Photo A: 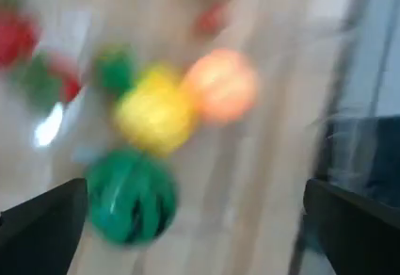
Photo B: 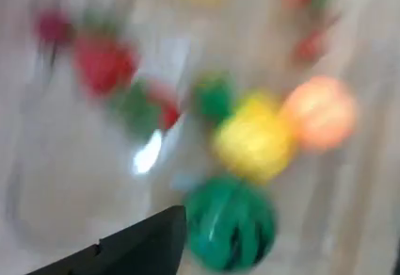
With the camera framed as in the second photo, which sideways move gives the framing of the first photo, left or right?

Right

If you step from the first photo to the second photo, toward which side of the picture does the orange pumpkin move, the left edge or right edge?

Right edge

